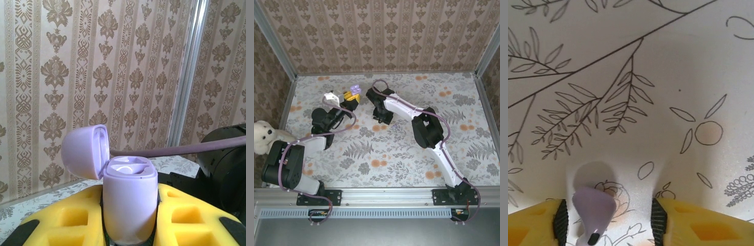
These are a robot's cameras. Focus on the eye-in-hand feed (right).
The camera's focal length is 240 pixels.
Query: distance gripper fingertips→the lilac earbud seen at (592, 213)?
Result: 1.3 cm.
